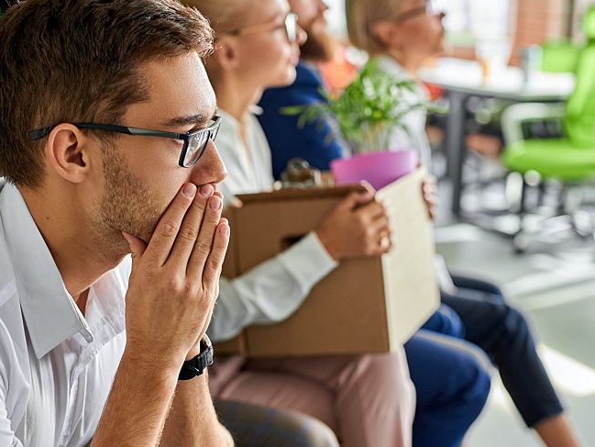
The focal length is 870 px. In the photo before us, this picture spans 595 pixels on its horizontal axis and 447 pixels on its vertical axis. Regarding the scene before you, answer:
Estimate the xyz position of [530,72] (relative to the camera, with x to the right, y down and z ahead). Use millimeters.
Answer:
(1416, -917, 5472)

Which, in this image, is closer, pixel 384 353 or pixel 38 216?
pixel 38 216

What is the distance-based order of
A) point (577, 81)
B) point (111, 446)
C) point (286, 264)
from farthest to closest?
point (577, 81), point (286, 264), point (111, 446)

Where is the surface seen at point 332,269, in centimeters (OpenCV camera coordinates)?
(7, 9, 179)

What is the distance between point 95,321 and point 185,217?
23cm

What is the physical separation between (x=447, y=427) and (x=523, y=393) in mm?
324

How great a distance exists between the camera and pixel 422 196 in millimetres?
2087

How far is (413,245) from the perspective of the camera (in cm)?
199

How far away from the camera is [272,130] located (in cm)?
229

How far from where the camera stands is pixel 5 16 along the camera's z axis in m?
1.11

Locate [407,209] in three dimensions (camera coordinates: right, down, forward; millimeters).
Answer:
(243, -30, 1963)

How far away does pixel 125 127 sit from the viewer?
1077 millimetres

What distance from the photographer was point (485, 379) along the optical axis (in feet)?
6.87

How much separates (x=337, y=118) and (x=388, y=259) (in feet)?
1.75

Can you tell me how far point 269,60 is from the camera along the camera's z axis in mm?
2034

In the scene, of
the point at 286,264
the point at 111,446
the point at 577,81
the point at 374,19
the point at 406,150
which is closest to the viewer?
the point at 111,446

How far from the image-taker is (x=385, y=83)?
2212 mm

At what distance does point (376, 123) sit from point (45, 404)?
120cm

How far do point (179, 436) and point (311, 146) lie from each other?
1109 millimetres

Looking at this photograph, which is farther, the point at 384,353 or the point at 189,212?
the point at 384,353

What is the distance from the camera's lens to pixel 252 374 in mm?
1872

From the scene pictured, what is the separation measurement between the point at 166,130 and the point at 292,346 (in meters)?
0.85

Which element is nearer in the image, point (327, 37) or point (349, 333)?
point (349, 333)
